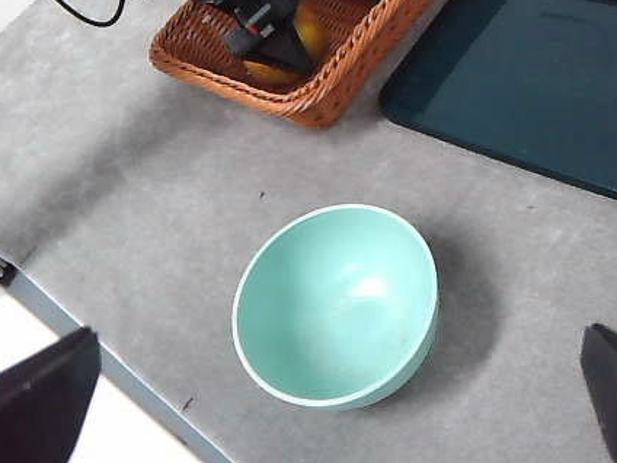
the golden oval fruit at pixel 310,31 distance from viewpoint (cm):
50.1
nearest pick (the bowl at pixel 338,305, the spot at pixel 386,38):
bowl at pixel 338,305
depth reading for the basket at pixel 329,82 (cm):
44.7
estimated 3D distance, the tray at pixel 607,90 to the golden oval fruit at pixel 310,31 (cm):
22.1
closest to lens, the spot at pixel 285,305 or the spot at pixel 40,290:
spot at pixel 285,305
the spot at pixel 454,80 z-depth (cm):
47.9
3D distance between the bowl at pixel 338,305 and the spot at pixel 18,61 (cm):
52.0
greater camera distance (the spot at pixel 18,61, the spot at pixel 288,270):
spot at pixel 18,61
